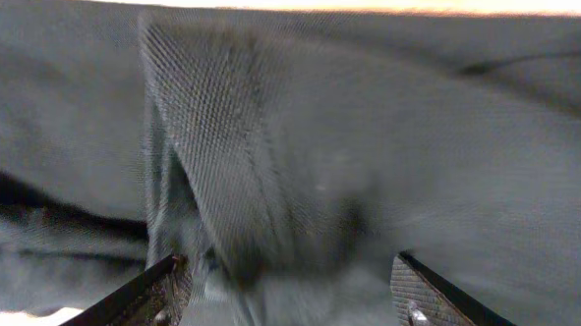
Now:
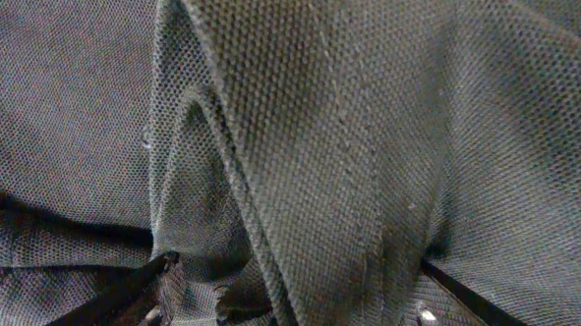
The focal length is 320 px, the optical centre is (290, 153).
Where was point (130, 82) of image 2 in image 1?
[137, 111]
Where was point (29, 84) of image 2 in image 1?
[64, 117]
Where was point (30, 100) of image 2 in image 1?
[65, 129]
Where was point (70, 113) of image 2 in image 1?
[94, 137]
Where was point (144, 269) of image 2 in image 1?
on the gripper
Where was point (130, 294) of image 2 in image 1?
on the gripper
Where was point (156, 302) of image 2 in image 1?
on the gripper
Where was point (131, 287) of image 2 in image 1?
on the gripper
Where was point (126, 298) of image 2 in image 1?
on the gripper
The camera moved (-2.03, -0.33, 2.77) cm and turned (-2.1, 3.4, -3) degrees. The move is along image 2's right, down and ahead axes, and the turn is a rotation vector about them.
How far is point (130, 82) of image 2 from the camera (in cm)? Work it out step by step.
In image 1: (137, 111)
Lens distortion: small
Without the rotation = (137, 111) rotated by (2.1, -3.4, 3) degrees = (115, 89)
Parallax in x = 115 − 130 = -15 px
Pixels from centre = 115 − 290 = -175 px
Depth = (focal length × move right − pixels from centre × move ahead) / parallax = (320 × (-2.03) − (-175) × 2.77) / (-15) = (-649.6 − (-484.75)) / (-15) = -164.85 / (-15) = 11.0 cm
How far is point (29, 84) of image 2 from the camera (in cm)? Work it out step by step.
In image 1: (64, 117)
Lens distortion: small
Without the rotation = (64, 117) rotated by (2.1, -3.4, 3) degrees = (36, 90)
Parallax in x = 36 − 29 = 7 px, too small to triangulate
Depth ≈ 10.1 cm
